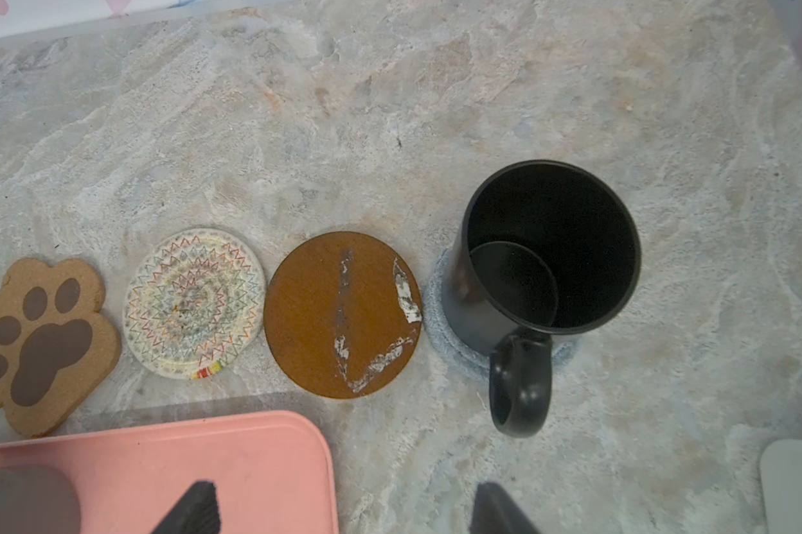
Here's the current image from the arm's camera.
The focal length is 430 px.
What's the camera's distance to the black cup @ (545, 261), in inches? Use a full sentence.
The range from the camera to the black cup @ (545, 261) is 11.2in.
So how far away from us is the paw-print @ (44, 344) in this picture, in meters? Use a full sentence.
In camera coordinates, the paw-print @ (44, 344) has a depth of 0.317m.
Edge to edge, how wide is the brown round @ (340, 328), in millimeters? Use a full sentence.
The physical width of the brown round @ (340, 328) comes out to 106mm.
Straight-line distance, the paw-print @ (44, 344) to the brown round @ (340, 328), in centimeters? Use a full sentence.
Taking depth into account, the paw-print @ (44, 344) and the brown round @ (340, 328) are 21.7cm apart.
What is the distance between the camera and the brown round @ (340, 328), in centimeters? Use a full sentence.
The depth of the brown round @ (340, 328) is 29.2cm.
